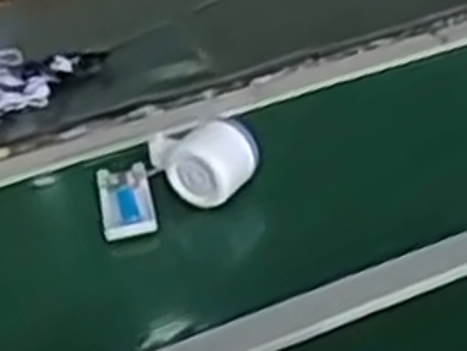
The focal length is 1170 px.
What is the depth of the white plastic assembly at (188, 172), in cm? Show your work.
Edge pixels: (99, 206), (256, 143)
True size ≈ 13.6 cm
Apparent size = √((256 − 99)² + (206 − 143)²) = 169 px
Distance = focal length × true size / apparent size = 1170 × 13.6 / 169 = 94.2 cm
